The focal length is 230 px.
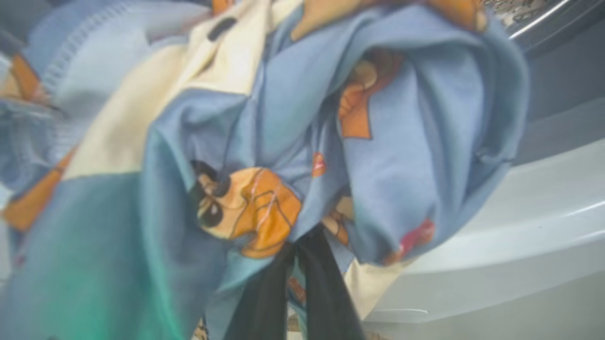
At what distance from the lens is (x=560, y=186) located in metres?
0.120

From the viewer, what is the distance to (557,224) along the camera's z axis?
0.136m

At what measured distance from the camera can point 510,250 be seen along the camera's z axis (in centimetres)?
14.7

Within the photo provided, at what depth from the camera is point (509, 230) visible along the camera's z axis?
0.145 m

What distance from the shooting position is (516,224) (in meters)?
0.143

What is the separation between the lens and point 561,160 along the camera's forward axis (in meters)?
0.109

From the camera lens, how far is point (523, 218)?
5.48 inches

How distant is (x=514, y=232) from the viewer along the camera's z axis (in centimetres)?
14.5
